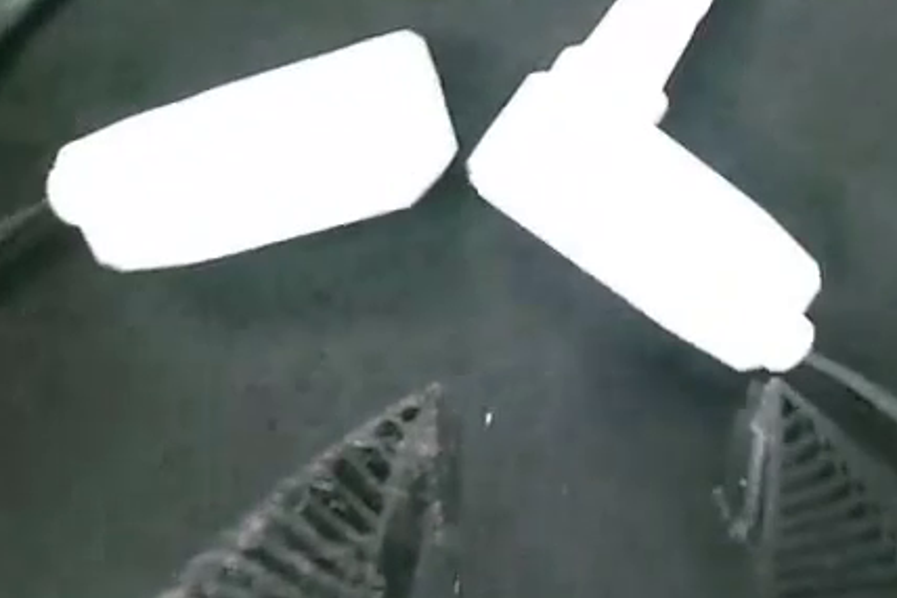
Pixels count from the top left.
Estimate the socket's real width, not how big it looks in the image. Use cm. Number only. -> 2.1
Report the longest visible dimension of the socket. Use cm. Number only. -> 5.5
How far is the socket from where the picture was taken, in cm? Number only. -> 12.5
